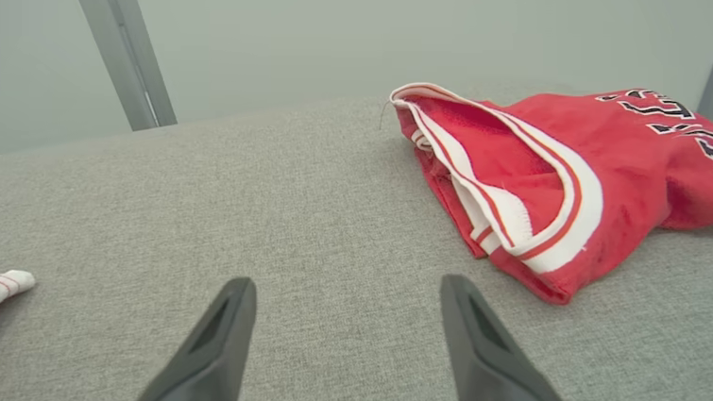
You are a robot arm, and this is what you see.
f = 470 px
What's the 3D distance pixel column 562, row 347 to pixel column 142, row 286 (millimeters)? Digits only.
207
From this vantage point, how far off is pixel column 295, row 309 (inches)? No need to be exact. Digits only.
9
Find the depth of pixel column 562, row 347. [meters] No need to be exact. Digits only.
0.20
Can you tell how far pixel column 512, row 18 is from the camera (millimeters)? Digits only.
760
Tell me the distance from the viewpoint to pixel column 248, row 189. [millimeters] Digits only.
312
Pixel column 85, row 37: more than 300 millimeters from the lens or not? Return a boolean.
true
